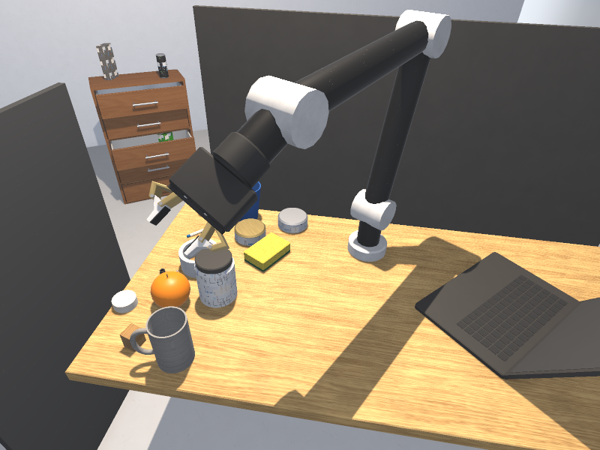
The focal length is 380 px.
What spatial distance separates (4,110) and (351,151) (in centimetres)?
94.2

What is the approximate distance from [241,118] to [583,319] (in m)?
1.074

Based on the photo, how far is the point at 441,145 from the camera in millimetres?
1233

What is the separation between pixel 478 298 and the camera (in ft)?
2.888

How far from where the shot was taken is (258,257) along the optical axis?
94.2 cm

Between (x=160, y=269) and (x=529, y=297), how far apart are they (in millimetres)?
877

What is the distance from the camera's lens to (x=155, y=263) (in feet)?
3.150

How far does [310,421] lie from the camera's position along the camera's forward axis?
4.844 feet

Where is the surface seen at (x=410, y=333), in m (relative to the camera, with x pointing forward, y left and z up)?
(0.810, -0.234, -0.229)

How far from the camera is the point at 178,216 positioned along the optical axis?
3.686 feet

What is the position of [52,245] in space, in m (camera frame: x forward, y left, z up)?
(1.051, 0.678, -0.057)

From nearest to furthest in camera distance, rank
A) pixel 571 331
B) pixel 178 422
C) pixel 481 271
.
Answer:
1. pixel 571 331
2. pixel 481 271
3. pixel 178 422

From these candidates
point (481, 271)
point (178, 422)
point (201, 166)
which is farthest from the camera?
point (178, 422)

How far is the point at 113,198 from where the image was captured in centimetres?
267.8

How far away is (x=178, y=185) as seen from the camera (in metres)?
0.477

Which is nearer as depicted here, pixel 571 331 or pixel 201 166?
pixel 201 166

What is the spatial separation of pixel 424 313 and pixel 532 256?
40.3 centimetres

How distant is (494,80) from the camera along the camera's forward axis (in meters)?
1.098

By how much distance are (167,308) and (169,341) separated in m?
0.069

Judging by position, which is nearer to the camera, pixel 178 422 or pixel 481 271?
pixel 481 271

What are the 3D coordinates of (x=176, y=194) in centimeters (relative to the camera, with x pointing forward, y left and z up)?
(48.4, 15.6, 3.8)

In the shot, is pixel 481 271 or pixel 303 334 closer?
pixel 303 334

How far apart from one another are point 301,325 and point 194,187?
1.482ft
